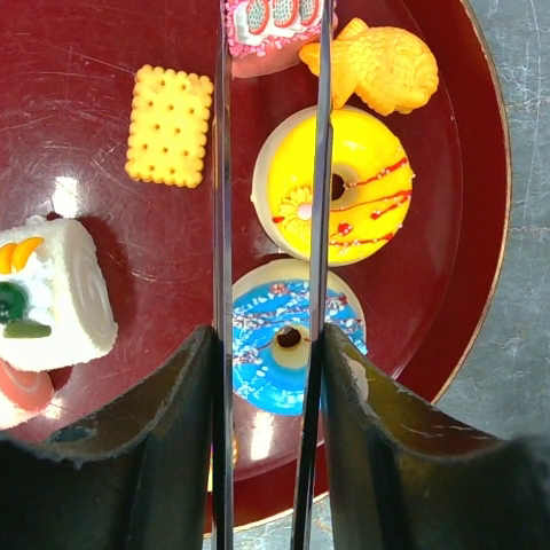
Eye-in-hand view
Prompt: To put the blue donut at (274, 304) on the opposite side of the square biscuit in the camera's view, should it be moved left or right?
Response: left

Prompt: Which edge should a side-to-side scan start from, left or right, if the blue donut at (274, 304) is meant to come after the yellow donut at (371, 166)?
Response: right

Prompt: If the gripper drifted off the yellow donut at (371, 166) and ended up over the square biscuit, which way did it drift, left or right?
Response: left

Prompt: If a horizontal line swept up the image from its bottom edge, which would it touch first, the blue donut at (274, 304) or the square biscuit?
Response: the blue donut

